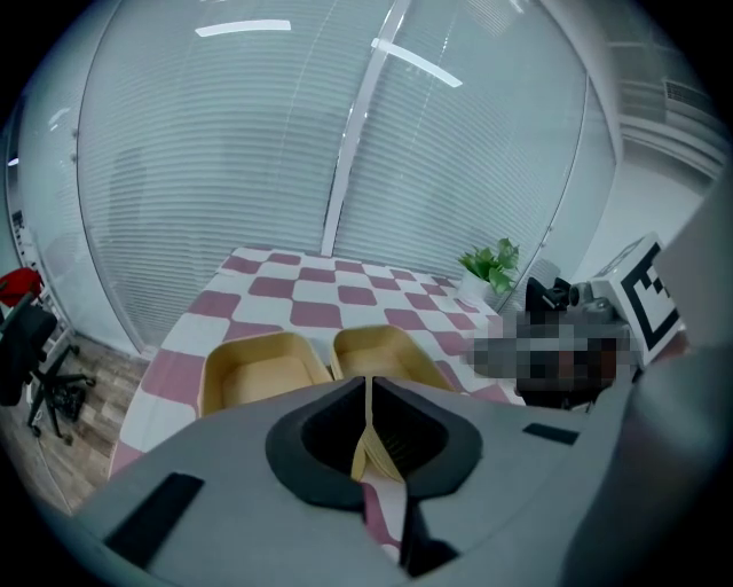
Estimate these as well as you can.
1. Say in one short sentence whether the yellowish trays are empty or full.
The yellowish trays look empty.
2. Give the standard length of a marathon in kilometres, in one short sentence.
A marathon is 42.195 kilometres long.
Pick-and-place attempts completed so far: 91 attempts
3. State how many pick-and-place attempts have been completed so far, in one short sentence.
So far, 91 attempts have been completed.
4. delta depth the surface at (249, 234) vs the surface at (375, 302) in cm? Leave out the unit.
6.2
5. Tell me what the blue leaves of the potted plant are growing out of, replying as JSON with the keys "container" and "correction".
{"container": "a white pot", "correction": "the leaves are green, not blue"}
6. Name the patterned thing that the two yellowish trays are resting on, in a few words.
a checked tablecloth
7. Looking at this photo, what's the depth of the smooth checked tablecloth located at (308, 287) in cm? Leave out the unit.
34.9
